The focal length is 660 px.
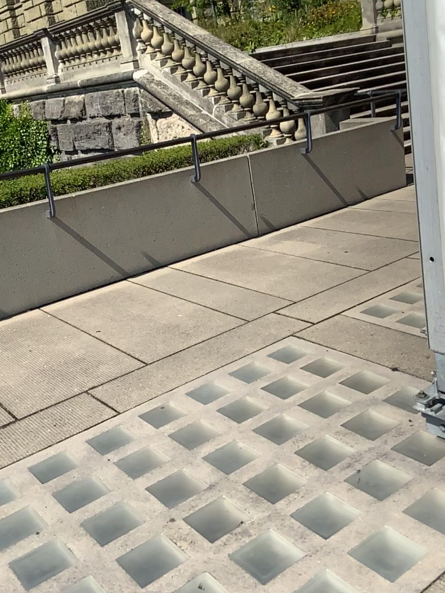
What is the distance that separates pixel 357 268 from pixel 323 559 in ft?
9.55

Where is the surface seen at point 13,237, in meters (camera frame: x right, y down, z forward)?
(-1.55, -0.44, 4.94)

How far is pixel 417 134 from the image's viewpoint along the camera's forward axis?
2.21 m

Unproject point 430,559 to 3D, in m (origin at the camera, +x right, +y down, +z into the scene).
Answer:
(0.63, 0.79, 2.05)

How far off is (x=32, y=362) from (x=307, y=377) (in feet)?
5.63

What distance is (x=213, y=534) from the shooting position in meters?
2.32

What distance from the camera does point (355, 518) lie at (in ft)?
7.47

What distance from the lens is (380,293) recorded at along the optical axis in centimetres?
419

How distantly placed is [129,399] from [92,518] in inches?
35.5

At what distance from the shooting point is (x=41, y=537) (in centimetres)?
244

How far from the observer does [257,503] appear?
2.43 meters

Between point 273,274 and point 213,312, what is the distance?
2.53 feet

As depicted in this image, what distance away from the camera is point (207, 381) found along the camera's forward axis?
134 inches

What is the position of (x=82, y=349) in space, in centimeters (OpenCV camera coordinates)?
(-85, 32, 410)

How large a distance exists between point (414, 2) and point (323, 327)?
2.15 metres

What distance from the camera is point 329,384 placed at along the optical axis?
10.4 ft

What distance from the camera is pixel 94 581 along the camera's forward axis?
2196mm

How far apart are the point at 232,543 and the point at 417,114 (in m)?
1.54
